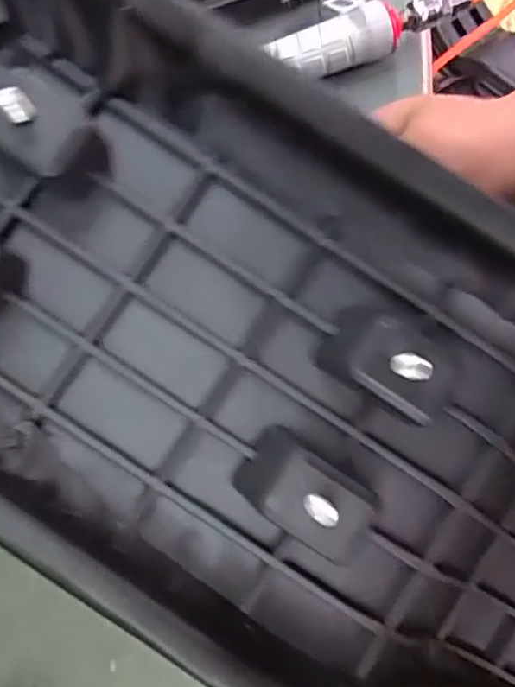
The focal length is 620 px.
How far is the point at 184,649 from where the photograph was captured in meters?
0.18

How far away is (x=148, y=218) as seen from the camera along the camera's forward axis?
21.7cm

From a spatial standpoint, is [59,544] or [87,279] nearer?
[59,544]

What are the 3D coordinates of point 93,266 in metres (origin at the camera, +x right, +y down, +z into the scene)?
(-0.055, -0.026, 0.217)

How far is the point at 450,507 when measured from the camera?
205mm

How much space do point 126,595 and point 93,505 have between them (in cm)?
3.2

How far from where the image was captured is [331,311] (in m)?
0.21

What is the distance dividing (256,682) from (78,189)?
0.17 metres

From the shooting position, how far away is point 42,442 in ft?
0.67

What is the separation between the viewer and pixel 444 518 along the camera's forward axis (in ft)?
0.67

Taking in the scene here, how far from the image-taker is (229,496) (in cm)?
20.9

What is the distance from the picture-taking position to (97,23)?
209mm

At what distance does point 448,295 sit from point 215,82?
0.339 feet

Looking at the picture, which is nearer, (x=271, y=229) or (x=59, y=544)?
(x=59, y=544)

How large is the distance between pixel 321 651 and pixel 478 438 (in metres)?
0.09

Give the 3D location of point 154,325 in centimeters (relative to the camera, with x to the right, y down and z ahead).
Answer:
(-3.5, -0.6, 21.8)

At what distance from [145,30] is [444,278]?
12.5 cm

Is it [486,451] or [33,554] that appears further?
[486,451]

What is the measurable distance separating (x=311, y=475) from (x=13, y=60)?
17.2 centimetres

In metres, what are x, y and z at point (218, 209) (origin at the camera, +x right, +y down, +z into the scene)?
(-0.013, -0.046, 0.218)

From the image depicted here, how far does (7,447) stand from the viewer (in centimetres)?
20.3
